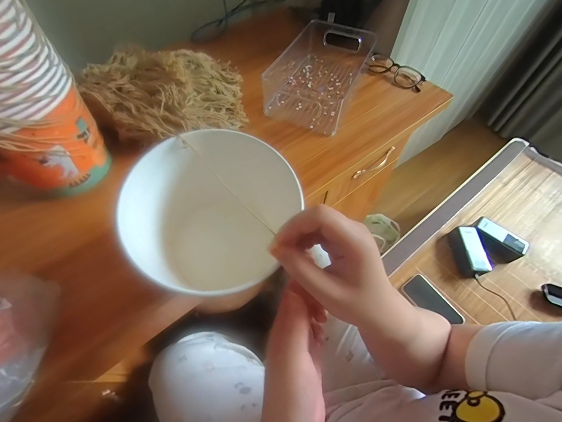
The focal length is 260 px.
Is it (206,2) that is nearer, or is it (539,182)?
(206,2)

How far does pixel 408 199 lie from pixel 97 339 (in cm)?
180.6

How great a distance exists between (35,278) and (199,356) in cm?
31.5

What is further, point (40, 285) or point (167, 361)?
point (167, 361)

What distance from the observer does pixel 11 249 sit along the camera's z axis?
30.7cm

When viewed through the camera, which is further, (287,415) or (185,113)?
(185,113)

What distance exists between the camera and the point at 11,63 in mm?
261

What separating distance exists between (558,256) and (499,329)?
76.2 cm

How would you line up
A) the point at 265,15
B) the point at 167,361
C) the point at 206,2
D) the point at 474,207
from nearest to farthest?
the point at 167,361 < the point at 206,2 < the point at 474,207 < the point at 265,15

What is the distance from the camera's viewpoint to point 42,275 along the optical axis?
29.2 cm

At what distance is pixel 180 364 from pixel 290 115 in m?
0.51

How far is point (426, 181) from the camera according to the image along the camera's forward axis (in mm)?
1656

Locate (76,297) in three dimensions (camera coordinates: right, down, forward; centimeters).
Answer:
(-24.5, 10.4, 31.3)

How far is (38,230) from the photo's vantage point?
338mm

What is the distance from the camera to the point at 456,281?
2.273 feet

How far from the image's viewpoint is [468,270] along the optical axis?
0.69 m

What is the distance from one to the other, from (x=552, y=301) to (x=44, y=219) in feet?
3.44

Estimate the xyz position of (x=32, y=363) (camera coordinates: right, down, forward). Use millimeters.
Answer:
(-236, 144, 247)

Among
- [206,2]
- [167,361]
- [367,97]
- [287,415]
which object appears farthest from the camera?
[206,2]

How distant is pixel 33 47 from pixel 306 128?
0.38 metres

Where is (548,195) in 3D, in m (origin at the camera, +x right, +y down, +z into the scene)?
(0.823, -0.049, 0.803)

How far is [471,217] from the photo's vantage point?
80.6 cm

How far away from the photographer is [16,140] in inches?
11.64
